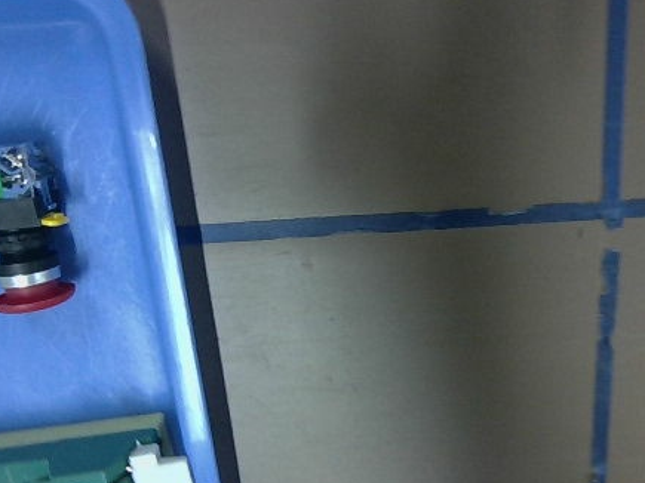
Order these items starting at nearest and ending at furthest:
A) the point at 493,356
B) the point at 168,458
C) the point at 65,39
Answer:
the point at 65,39
the point at 168,458
the point at 493,356

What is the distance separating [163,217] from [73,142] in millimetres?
63

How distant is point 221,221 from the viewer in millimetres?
352

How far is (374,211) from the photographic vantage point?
13.82 inches

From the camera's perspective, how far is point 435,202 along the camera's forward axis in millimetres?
350

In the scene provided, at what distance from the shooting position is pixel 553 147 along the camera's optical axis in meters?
0.343

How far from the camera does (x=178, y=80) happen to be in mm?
332

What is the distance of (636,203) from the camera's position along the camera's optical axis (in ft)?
1.153

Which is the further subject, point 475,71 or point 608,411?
point 608,411

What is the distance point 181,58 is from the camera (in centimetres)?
33.0

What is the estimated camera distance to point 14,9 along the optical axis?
30.9 centimetres

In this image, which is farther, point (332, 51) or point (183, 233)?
point (183, 233)

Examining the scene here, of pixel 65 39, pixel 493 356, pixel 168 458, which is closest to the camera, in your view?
pixel 65 39

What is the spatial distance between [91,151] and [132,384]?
0.126 m

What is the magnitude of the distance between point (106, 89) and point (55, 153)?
41mm

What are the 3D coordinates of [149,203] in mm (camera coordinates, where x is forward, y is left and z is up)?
(319, 79, 17)

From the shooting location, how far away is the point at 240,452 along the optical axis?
0.390 metres

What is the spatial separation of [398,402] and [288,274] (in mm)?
97

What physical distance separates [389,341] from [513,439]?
0.097 metres

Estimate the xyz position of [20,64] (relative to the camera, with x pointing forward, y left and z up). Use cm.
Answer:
(32.8, 14.1, 8.2)

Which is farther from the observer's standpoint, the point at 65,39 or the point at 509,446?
the point at 509,446

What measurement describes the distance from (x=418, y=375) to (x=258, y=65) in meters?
0.185

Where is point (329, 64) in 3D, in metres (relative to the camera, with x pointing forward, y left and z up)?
(0.331, -0.004, 0.084)
